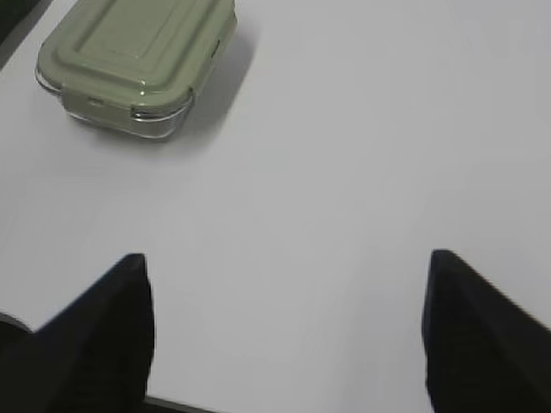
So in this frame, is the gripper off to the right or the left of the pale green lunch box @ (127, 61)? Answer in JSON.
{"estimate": "right"}

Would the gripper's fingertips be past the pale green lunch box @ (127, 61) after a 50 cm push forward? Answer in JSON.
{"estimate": true}

